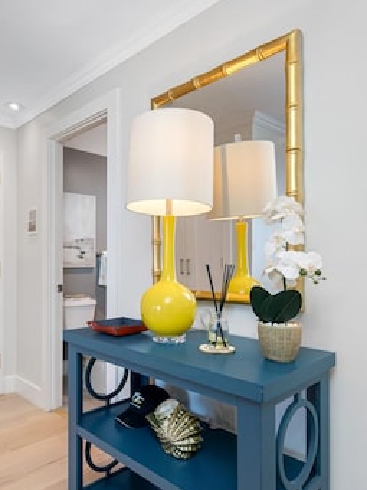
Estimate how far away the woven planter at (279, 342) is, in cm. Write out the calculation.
Edges: (258, 339), (301, 339)
Actual span ≈ 13.6 cm
Span in pixels = 301 − 258 = 43 px
Focal length ≈ 380 px
Depth = focal length × actual span / span in pixels = 380 × 13.6 / 43 = 120.2 cm
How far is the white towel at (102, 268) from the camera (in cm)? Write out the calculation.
Edges: (102, 250), (101, 286)
Actual span ≈ 35.7 cm
Span in pixels = √((102 − 101)² + (286 − 250)²) = 36 px
Depth = focal length × actual span / span in pixels = 380 × 35.7 / 36 = 376.8 cm
